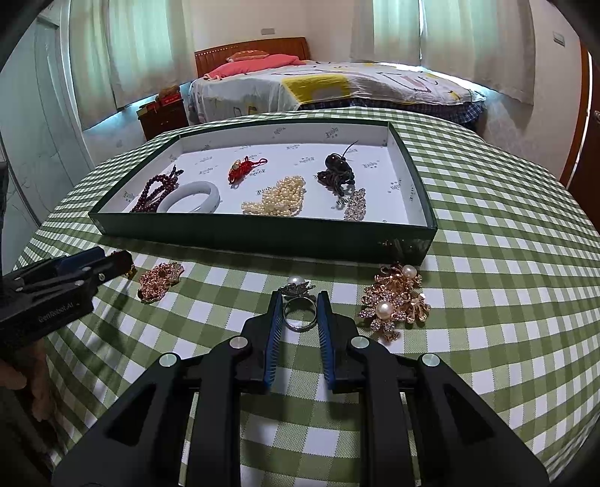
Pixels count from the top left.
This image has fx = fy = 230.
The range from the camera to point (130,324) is twelve centimetres.
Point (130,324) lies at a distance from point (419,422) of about seventeen centimetres.
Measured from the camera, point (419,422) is five centimetres away.
